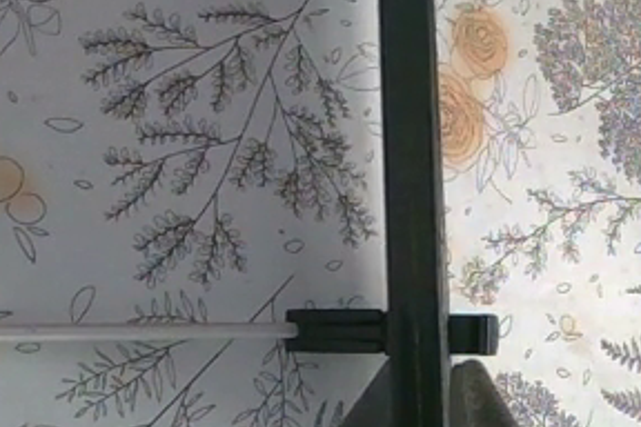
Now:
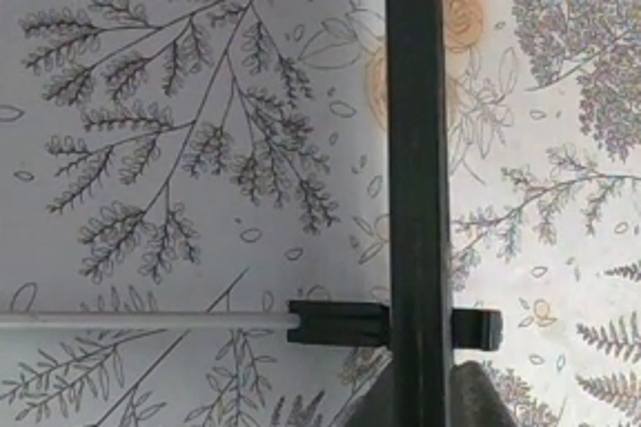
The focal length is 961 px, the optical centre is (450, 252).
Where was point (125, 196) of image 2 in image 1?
[177, 206]
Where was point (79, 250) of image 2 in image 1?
[133, 256]
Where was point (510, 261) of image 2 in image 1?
[537, 277]
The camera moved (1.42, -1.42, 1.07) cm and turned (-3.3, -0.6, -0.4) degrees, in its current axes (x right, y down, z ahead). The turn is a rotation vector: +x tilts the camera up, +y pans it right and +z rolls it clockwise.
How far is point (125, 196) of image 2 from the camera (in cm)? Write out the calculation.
Match in image 1: (177, 206)
Lens distortion: small
With the camera's turn undone = (177, 206) rotated by (3.3, 0.6, 0.4) degrees = (187, 149)
Parallax in x = 187 − 125 = 62 px
Pixels from centre = 187 − 450 = -263 px
Depth = (focal length × move right − pixels from centre × move ahead) / parallax = (961 × 1.42 − (-263) × 1.07) / 62 = (1364.62 − (-281.41)) / 62 = 1646.03 / 62 = 26.5 cm
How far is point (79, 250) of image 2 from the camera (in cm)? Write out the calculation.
Match in image 1: (133, 256)
Lens distortion: small
With the camera's turn undone = (133, 256) rotated by (3.3, 0.6, 0.4) degrees = (144, 199)
Parallax in x = 144 − 79 = 65 px
Pixels from centre = 144 − 450 = -306 px
Depth = (focal length × move right − pixels from centre × move ahead) / parallax = (961 × 1.42 − (-306) × 1.07) / 65 = (1364.62 − (-327.42)) / 65 = 1692.04 / 65 = 26.0 cm
